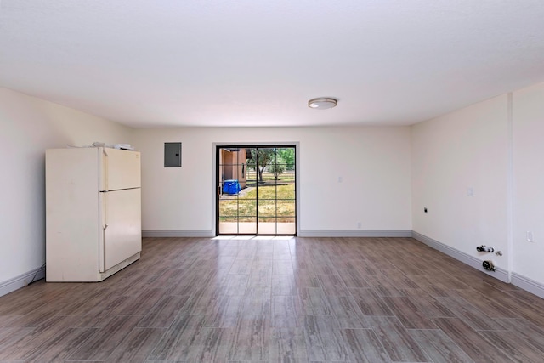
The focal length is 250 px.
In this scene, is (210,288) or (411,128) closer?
(210,288)

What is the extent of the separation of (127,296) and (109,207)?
124cm

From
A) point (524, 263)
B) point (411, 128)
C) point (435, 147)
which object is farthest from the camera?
point (411, 128)

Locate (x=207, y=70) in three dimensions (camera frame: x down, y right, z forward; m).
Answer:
(-1.06, -0.61, 2.43)

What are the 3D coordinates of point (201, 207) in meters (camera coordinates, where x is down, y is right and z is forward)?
(0.56, -1.55, 5.55)

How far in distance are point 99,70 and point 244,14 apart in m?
1.71

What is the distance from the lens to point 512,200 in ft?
10.4

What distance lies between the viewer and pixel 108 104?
3621 mm

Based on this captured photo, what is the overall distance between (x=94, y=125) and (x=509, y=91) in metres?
6.08

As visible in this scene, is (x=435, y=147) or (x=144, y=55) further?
(x=435, y=147)

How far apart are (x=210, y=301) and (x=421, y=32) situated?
3.06 meters

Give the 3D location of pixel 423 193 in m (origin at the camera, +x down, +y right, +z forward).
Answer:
(0.24, 3.00, 5.04)

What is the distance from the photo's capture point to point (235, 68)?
2.40 meters

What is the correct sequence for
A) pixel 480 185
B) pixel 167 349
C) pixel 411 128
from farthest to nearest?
pixel 411 128, pixel 480 185, pixel 167 349

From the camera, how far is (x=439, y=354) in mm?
1916

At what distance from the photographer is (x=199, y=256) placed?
4305 millimetres

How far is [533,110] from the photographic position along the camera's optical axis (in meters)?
2.93

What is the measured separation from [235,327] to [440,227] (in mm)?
4048

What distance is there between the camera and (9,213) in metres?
2.99

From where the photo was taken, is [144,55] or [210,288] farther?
[210,288]

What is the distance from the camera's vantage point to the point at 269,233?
5727 millimetres

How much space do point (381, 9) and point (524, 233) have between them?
3.24 meters

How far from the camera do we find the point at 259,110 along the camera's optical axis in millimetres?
3961
